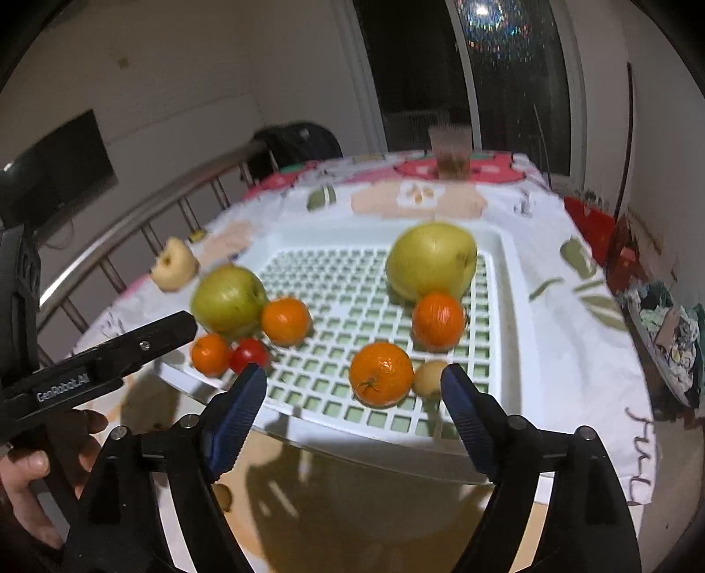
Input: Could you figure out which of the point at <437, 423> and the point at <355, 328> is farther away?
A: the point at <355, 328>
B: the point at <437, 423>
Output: A
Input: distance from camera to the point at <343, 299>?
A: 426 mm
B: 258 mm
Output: B
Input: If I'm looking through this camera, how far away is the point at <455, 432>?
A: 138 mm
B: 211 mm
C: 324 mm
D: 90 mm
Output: A
